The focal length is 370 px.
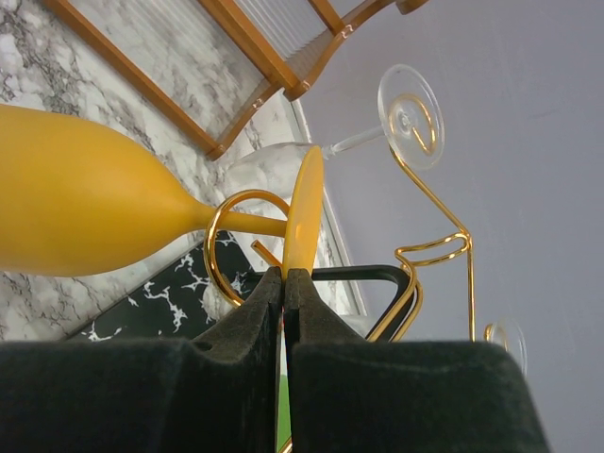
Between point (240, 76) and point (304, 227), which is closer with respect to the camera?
point (304, 227)

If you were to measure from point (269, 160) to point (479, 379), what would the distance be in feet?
1.07

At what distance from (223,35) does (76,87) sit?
0.734 feet

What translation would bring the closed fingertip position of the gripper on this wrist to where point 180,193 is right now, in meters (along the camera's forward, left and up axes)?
(0.020, 0.049, 0.034)

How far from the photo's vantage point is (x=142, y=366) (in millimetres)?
33

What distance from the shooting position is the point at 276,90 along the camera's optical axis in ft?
1.59

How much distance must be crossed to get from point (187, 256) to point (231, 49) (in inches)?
12.23

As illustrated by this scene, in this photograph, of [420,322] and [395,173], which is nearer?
[395,173]

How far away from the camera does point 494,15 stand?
15.65 inches

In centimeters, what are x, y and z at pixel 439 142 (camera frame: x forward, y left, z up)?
(26.4, -9.7, 6.1)

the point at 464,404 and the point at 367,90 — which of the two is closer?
the point at 464,404

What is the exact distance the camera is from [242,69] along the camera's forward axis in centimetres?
54.2

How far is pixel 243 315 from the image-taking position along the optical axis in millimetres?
94

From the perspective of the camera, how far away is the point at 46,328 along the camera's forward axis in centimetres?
34.8

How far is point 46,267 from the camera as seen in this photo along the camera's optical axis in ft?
0.53

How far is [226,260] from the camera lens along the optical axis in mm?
463

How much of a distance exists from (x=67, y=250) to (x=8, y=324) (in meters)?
0.25

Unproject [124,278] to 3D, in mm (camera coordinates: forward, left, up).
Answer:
(400, 194, -55)

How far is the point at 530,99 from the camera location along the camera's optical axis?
1.311ft

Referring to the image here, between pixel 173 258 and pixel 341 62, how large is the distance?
1.194ft

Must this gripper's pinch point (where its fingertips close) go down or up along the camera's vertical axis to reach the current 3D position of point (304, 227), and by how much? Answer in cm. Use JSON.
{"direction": "up", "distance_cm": 1.8}

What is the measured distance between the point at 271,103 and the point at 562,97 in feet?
1.24

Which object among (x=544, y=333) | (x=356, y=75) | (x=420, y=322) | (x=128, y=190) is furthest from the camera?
(x=420, y=322)

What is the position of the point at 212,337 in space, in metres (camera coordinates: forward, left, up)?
(0.080, 0.020, -0.024)

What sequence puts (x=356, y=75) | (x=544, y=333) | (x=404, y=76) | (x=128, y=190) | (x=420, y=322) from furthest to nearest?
(x=420, y=322)
(x=356, y=75)
(x=544, y=333)
(x=404, y=76)
(x=128, y=190)

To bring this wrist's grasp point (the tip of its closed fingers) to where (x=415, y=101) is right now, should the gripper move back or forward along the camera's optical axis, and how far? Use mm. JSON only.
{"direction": "forward", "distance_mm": 106}

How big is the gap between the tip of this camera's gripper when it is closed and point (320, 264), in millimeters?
450
